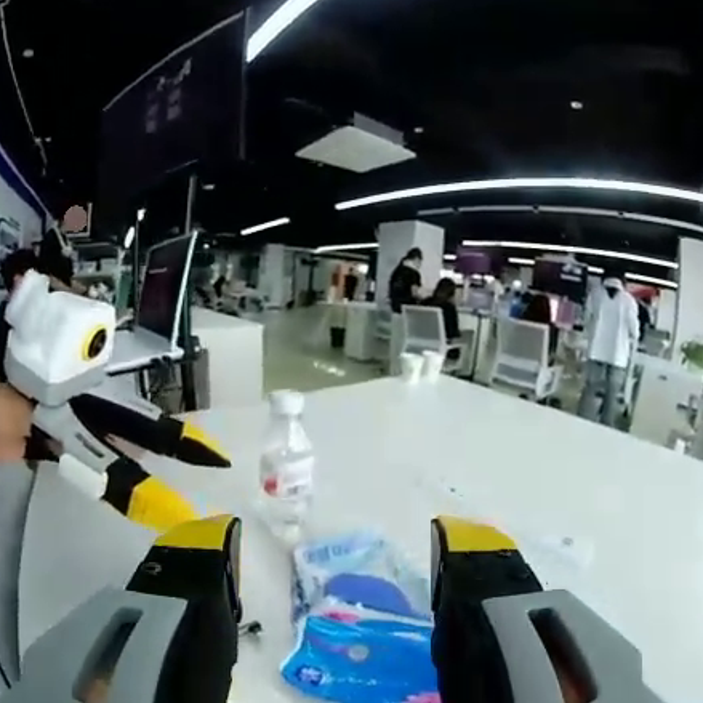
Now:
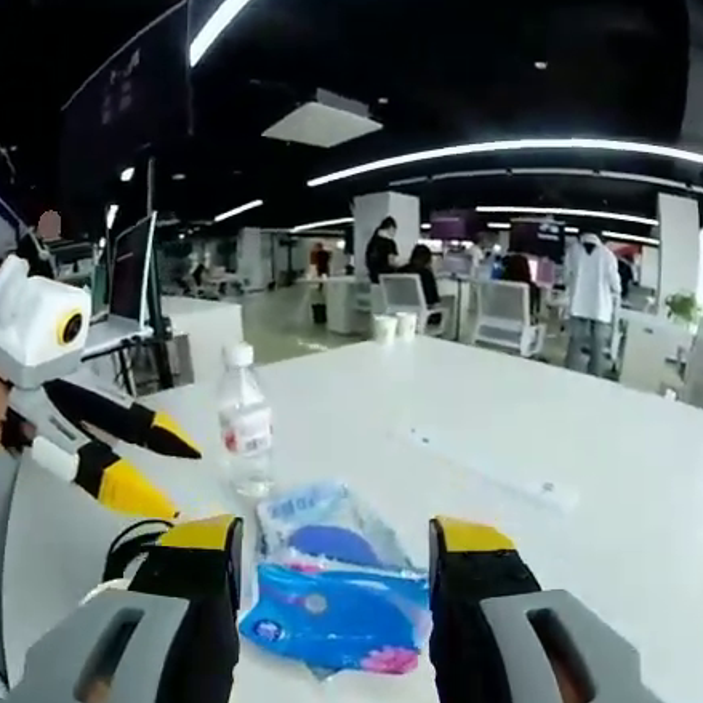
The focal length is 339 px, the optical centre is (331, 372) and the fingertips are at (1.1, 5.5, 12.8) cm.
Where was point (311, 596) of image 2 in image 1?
[354, 646]
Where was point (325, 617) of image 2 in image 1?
[367, 664]
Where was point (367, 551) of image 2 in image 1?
[401, 600]
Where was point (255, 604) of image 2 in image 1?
[297, 649]
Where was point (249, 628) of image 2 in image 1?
[291, 672]
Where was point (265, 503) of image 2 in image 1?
[301, 548]
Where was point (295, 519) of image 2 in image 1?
[330, 565]
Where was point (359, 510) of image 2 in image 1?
[394, 560]
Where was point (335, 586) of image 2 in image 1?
[378, 638]
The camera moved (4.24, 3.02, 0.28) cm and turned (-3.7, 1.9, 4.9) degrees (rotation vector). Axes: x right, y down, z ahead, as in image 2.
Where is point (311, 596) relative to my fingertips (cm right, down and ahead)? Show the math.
In image 1: (354, 646)
Lens distortion: too large to triangulate
Depth by eye: about 20.4 cm
Right of the camera: about -1.5 cm
Down from the camera: about 16.1 cm
From the fingertips = (right, down, depth) - fingertips = (-1.5, 16.1, 20.4) - (1.1, 5.5, 12.8) = (-2.6, 10.6, 7.6) cm
Between the fingers? no
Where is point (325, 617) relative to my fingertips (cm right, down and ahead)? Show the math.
In image 1: (367, 664)
Lens distortion: too large to triangulate
Depth by eye: about 19.4 cm
Right of the camera: about -0.4 cm
Down from the camera: about 17.3 cm
From the fingertips = (right, down, depth) - fingertips = (-0.4, 17.3, 19.4) - (1.1, 5.5, 12.8) = (-1.5, 11.8, 6.6) cm
Between the fingers? no
